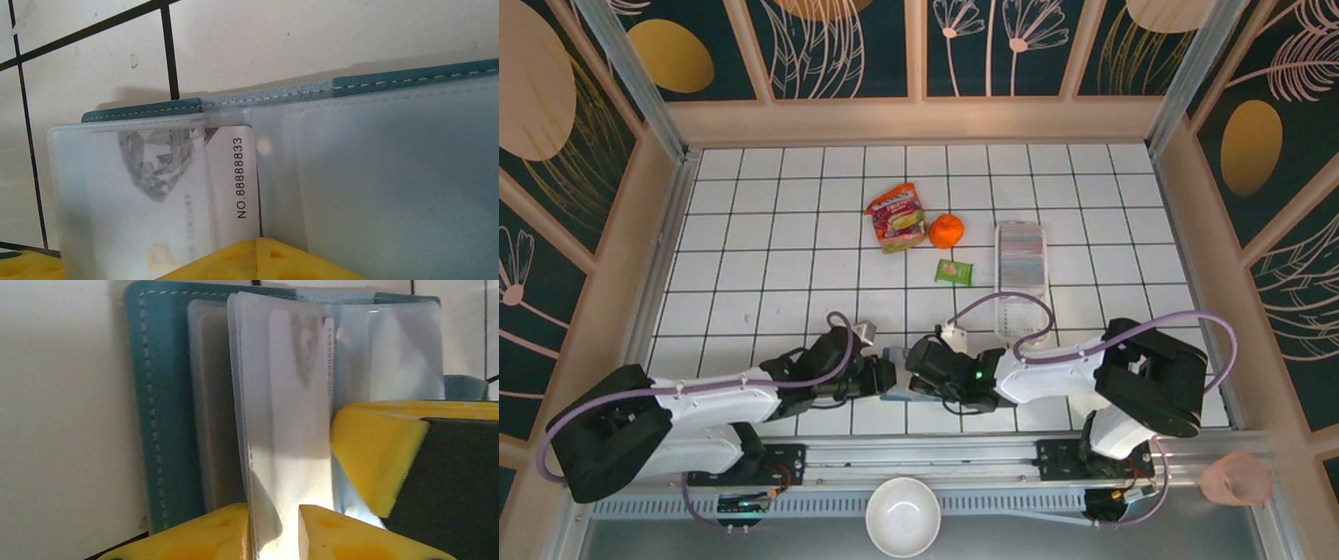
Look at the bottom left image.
To bring the jaws onto the card holder at (166, 416) vertically in the wrist view, the gripper should travel 0.025 m up.
The approach-axis offset between the TCP and the card holder at (166, 416) is 0.012 m.
For alignment with the card holder at (166, 416), the direction of travel is left.
